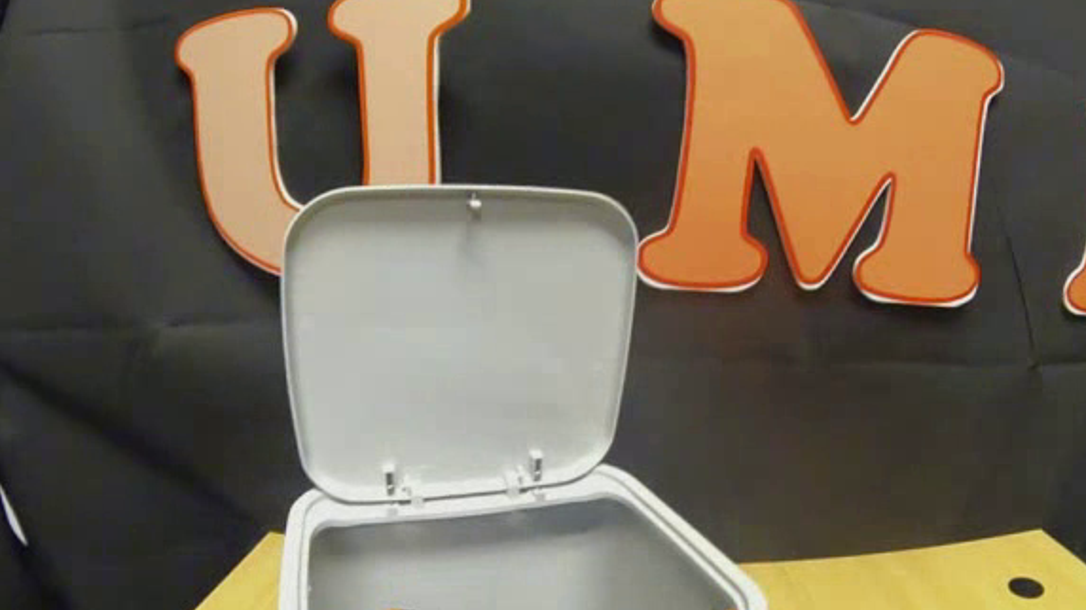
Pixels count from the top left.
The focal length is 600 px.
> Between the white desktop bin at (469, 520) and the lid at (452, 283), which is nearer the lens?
lid
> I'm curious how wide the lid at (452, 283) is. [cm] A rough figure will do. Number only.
20
